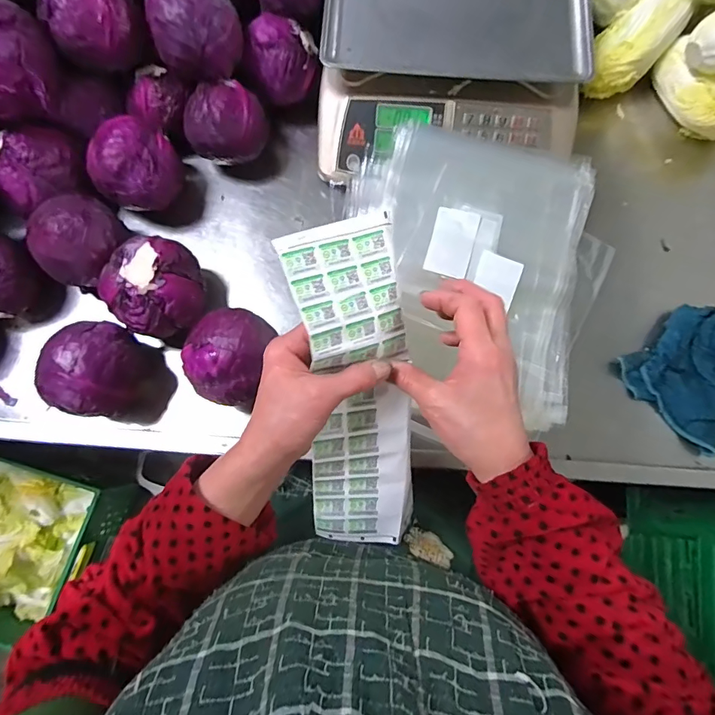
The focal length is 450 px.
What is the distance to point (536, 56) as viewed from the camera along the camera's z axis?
0.552m

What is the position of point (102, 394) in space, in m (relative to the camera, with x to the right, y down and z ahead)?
(-0.282, 0.041, 0.493)

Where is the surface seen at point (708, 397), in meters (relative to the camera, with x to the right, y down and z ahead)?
(0.434, 0.049, 0.550)

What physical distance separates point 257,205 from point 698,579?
0.766m

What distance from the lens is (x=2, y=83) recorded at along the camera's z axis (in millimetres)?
476

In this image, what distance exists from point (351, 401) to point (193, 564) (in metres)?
0.164

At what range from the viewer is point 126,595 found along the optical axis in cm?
31.1

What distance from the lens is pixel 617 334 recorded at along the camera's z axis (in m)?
0.651

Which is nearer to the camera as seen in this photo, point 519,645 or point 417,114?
point 519,645

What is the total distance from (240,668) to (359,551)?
0.484 feet

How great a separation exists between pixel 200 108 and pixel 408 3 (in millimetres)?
300

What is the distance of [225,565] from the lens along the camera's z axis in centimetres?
33.0

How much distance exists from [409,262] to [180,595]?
0.438 m

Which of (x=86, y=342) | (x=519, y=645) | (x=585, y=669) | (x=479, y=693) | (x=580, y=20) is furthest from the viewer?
(x=580, y=20)

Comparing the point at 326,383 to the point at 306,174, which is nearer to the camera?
the point at 326,383

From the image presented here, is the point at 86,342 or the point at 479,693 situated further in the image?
the point at 86,342

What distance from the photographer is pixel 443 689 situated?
0.222m

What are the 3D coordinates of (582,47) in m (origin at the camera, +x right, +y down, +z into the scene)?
(0.276, -0.380, 0.547)

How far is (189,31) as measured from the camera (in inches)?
20.46

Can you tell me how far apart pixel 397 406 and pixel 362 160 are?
0.386 m

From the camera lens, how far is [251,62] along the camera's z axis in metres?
0.584

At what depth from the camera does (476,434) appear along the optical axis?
0.974 ft

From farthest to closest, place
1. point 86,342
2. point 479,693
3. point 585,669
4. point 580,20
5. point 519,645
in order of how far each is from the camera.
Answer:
1. point 580,20
2. point 86,342
3. point 585,669
4. point 519,645
5. point 479,693
